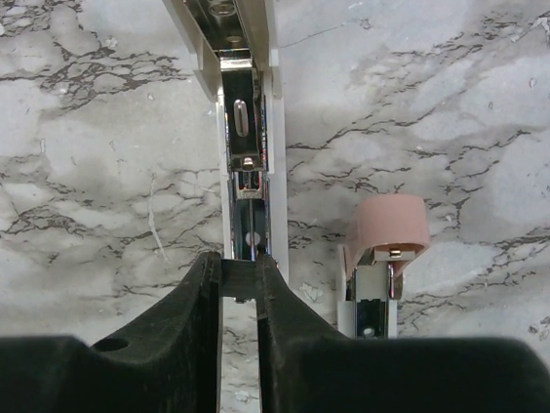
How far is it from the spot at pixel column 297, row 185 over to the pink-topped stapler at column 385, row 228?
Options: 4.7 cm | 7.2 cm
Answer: 7.2 cm
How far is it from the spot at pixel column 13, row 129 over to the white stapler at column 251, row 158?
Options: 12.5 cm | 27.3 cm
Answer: 12.5 cm
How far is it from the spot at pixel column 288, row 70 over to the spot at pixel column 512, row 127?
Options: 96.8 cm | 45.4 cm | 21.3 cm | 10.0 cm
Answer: 10.0 cm
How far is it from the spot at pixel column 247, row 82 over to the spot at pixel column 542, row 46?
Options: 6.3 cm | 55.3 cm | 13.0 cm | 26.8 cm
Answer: 13.0 cm
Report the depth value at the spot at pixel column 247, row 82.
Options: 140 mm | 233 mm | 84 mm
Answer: 140 mm
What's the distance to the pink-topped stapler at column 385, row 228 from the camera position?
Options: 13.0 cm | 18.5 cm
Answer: 13.0 cm
